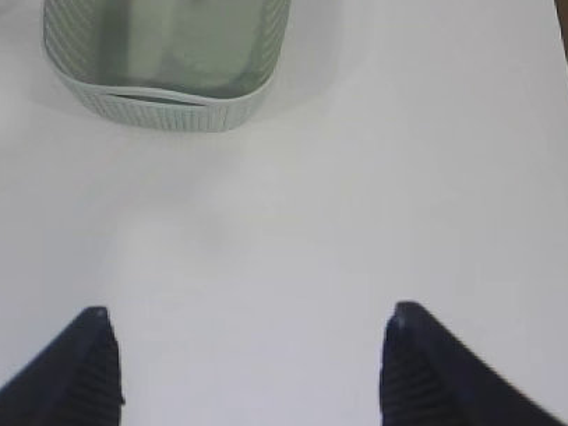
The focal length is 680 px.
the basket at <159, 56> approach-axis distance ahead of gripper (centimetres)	41.3
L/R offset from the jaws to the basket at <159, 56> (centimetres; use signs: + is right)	-5.9
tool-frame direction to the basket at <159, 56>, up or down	down
